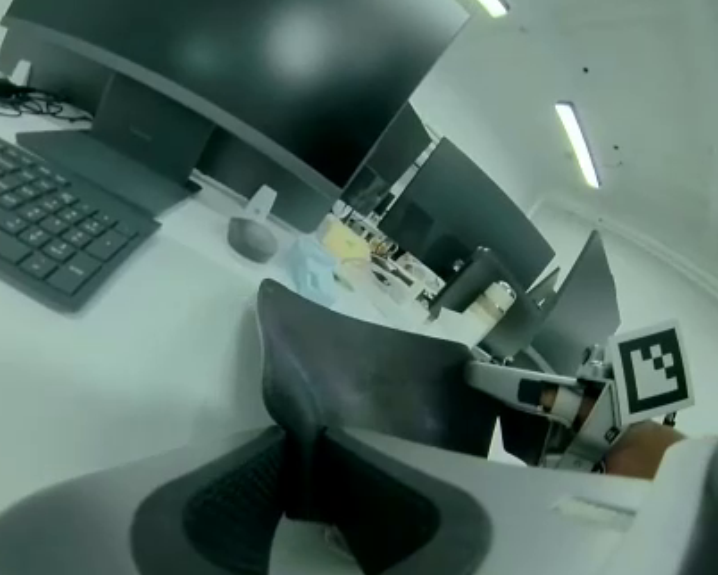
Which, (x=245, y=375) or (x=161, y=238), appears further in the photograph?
(x=161, y=238)

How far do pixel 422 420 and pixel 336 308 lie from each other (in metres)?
0.202

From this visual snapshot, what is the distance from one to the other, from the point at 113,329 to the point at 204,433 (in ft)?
0.259

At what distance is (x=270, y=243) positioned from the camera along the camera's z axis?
1.070 feet

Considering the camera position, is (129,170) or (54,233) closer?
(54,233)

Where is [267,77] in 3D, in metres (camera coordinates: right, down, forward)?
(-0.088, -0.229, 0.236)

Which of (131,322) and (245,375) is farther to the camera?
(245,375)

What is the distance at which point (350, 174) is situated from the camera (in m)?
0.316

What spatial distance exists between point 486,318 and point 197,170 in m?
0.728

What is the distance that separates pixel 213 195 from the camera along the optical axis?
40.1 centimetres

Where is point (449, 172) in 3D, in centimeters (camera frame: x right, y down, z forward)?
(29.0, -35.7, 81.5)

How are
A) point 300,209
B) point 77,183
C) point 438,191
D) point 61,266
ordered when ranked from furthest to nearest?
1. point 438,191
2. point 300,209
3. point 77,183
4. point 61,266

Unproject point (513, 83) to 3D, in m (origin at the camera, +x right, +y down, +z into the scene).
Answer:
(2.096, -2.586, 2.888)

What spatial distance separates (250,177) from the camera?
0.449m

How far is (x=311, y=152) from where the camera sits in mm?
289

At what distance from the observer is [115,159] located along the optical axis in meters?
0.235

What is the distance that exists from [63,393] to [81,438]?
0.023m

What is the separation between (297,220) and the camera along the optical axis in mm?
518

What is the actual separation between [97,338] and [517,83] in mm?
4446

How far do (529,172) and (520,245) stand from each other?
367.9 cm

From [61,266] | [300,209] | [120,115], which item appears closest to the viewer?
[61,266]

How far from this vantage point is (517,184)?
370.2 centimetres

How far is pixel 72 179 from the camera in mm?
139
